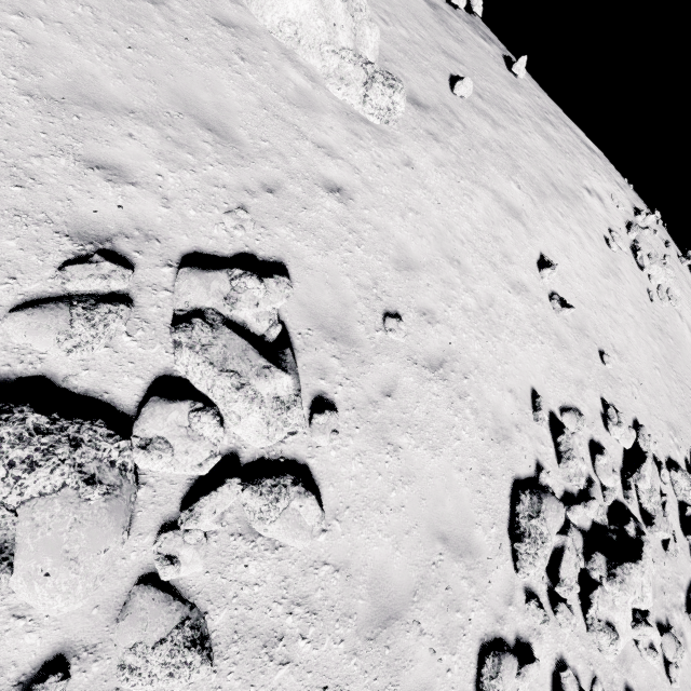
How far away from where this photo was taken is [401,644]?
4688 mm

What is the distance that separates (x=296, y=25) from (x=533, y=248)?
8.81 metres

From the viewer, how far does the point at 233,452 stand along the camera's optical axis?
171 inches

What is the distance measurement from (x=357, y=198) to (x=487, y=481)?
630 cm

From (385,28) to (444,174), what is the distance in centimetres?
553

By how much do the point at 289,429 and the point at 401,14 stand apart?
14490 mm

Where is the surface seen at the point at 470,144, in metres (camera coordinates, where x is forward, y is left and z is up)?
(11.00, -3.97, 6.41)

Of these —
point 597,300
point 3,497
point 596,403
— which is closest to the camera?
point 3,497

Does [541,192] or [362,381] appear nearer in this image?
[362,381]

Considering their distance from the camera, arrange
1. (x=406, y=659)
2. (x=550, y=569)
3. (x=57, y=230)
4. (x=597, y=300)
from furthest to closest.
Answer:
1. (x=597, y=300)
2. (x=550, y=569)
3. (x=406, y=659)
4. (x=57, y=230)

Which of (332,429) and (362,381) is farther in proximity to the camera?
(362,381)

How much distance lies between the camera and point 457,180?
982cm

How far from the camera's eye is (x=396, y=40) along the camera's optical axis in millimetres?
10898

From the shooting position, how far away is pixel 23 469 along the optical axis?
311cm

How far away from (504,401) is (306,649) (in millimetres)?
5986

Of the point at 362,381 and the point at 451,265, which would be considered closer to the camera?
the point at 362,381

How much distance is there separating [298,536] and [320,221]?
5196mm

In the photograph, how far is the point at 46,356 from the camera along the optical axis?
12.0 ft

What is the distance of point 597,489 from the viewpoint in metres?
8.45

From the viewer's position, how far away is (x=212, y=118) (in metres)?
6.01

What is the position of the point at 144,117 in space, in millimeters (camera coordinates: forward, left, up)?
(5301, 3089, 3503)

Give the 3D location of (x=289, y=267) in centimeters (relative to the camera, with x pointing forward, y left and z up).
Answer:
(578, 93, 131)

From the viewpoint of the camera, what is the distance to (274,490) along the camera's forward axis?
430cm
